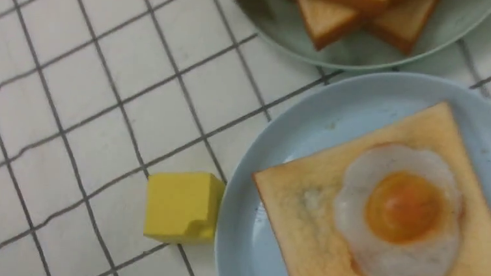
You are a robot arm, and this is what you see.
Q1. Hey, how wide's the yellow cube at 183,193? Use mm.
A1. From the image, the width of the yellow cube at 183,193 is estimated at 38 mm.

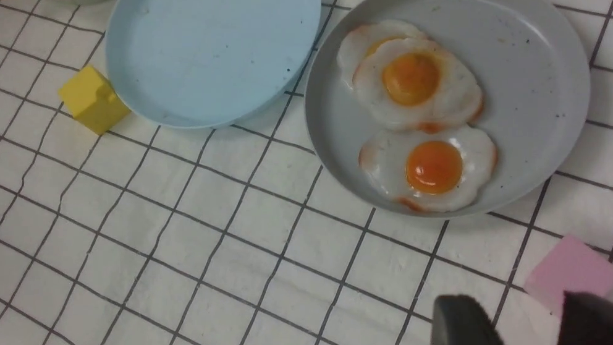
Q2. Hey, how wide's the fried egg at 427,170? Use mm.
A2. From the image, the width of the fried egg at 427,170 is estimated at 55 mm.

